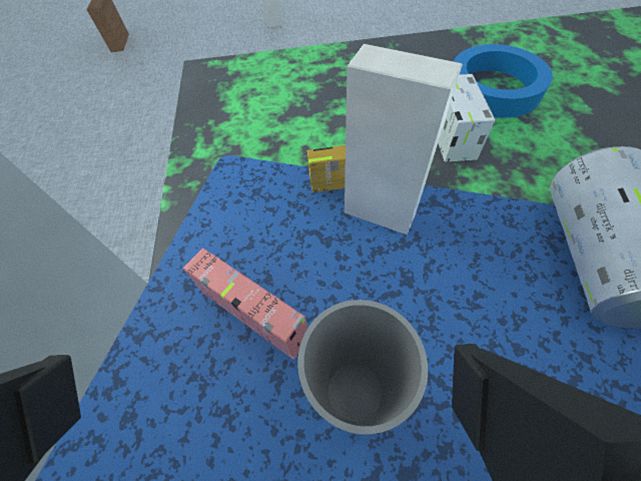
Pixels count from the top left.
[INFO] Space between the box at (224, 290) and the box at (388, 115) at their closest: 4 inches
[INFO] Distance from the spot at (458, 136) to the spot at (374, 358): 9 inches
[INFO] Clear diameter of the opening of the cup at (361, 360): 2 inches
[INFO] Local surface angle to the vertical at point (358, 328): 5°
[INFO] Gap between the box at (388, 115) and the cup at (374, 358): 4 inches
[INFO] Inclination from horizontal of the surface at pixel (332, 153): 0°
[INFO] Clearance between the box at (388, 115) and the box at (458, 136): 3 inches
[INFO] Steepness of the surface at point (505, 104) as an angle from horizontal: 90°
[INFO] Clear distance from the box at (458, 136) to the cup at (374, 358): 8 inches
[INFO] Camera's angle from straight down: 32°
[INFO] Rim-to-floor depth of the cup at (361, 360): 4 inches
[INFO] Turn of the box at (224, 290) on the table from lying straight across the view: 35°
